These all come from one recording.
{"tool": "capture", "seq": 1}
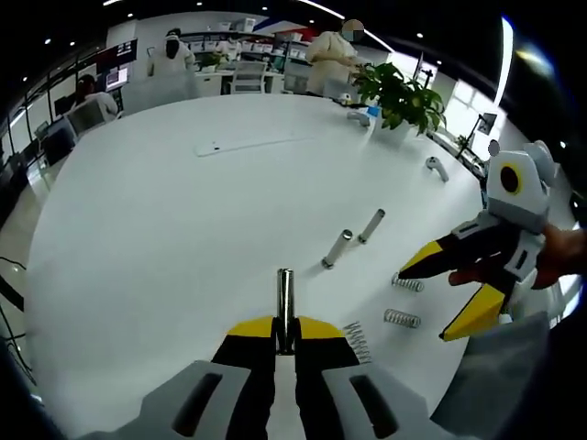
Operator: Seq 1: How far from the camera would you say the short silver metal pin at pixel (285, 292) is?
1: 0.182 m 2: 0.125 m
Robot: 2
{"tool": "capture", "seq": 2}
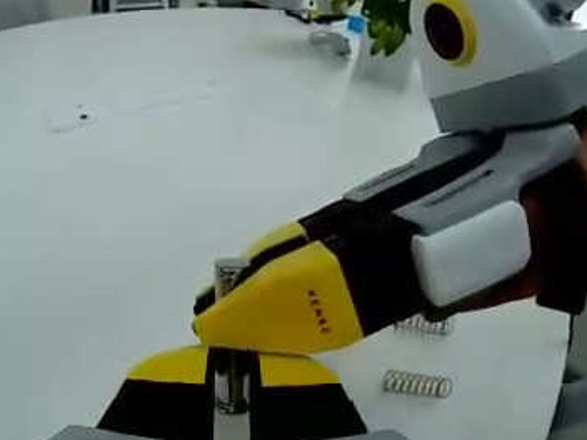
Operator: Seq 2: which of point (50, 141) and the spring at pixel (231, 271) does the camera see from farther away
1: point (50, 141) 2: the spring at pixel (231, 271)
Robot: 1
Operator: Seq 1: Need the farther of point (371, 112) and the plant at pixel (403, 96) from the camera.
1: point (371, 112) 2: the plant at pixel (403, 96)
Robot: 1
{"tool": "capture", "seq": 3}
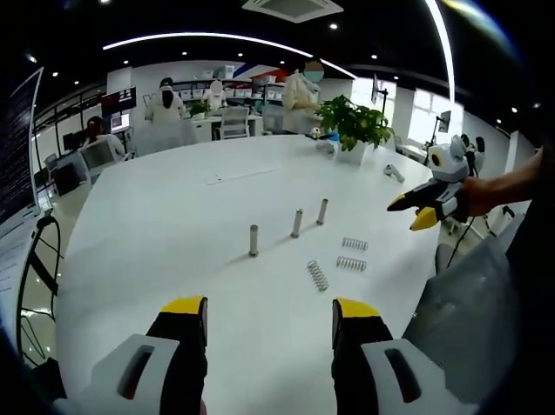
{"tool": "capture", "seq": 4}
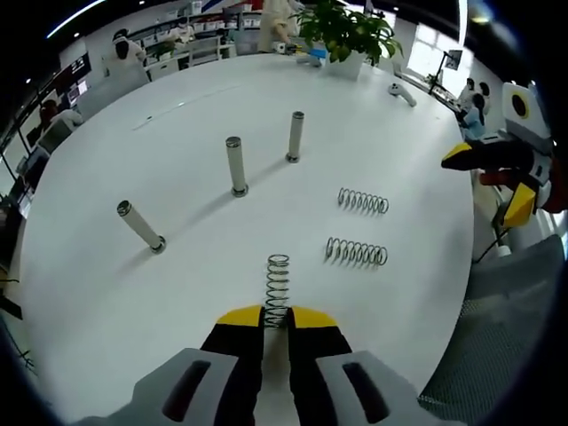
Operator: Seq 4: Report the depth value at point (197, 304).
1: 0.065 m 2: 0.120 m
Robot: 2
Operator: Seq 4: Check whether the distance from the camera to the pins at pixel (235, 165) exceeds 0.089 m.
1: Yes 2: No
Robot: 1
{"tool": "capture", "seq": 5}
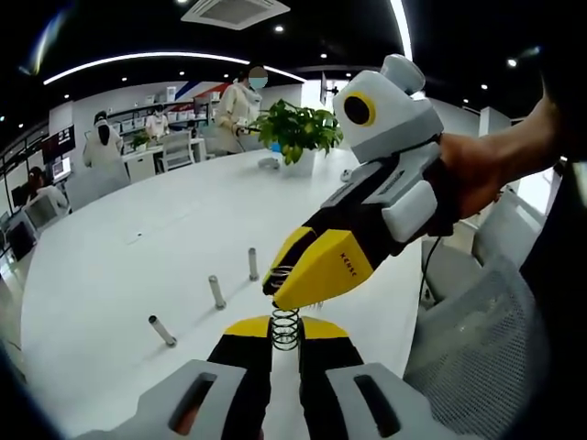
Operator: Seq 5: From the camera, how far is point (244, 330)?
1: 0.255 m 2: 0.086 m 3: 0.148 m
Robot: 2
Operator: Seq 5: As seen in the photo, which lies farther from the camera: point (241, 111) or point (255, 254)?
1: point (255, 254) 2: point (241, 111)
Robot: 2
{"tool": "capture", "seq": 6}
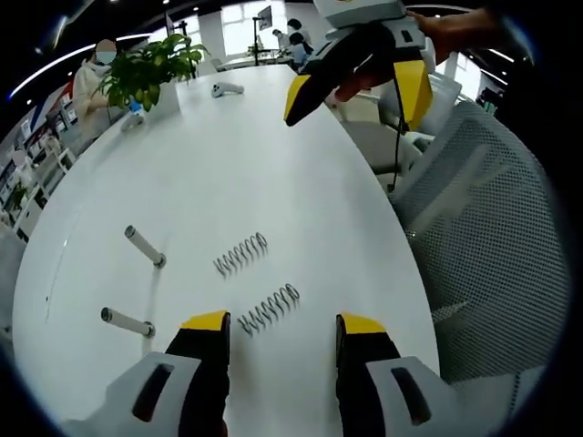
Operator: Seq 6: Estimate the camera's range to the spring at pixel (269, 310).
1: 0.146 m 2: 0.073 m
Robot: 1
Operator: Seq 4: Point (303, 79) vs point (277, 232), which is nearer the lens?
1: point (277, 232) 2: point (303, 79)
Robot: 1
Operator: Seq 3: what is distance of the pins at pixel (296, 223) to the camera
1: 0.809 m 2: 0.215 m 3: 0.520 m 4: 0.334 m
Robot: 4
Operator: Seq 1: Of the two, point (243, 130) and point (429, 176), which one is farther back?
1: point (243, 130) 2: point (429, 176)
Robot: 2
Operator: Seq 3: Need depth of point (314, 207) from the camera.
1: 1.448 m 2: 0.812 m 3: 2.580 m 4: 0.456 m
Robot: 4
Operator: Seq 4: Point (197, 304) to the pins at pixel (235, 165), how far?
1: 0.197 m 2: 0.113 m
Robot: 2
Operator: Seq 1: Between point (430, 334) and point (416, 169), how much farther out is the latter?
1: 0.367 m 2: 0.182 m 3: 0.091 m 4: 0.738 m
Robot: 1
